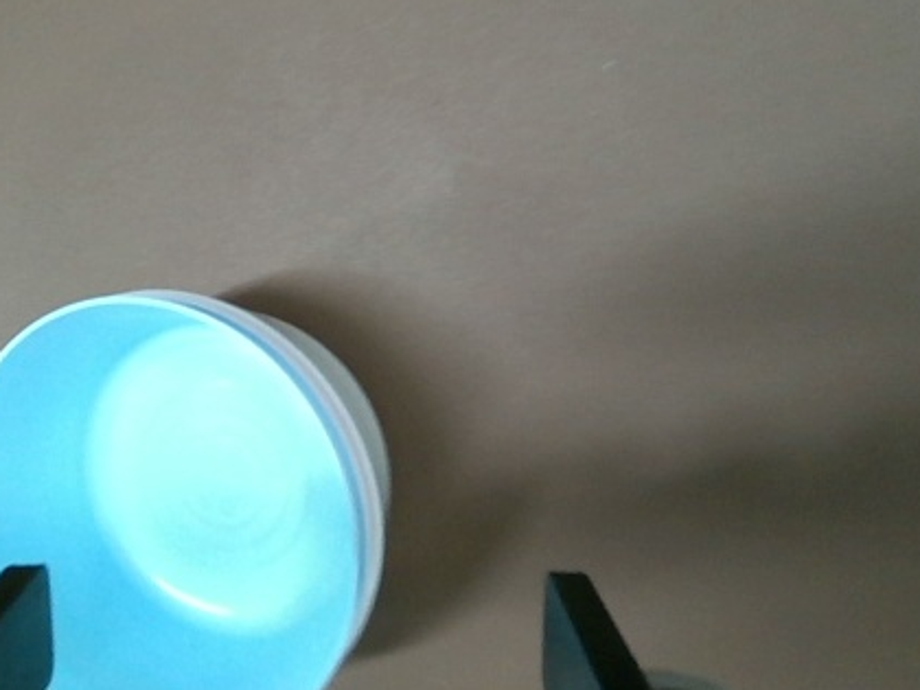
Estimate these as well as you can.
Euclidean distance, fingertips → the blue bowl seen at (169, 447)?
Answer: The gap is 10.9 cm.
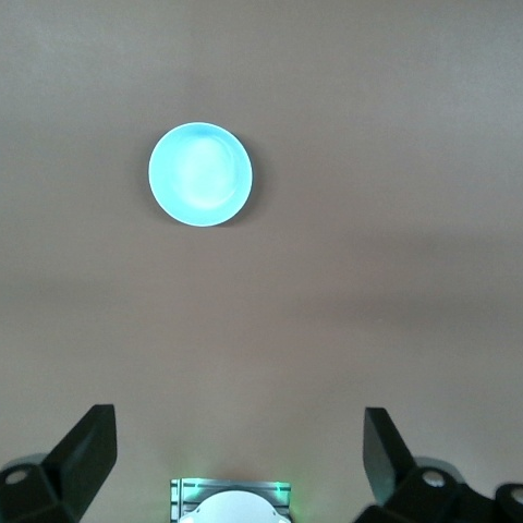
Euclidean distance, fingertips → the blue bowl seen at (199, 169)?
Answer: The gap is 41.4 cm.
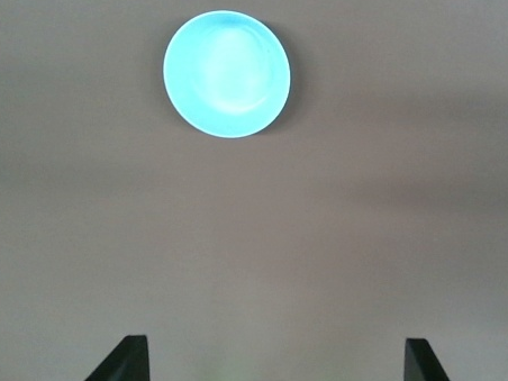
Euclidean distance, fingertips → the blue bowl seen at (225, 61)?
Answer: The gap is 35.4 cm.
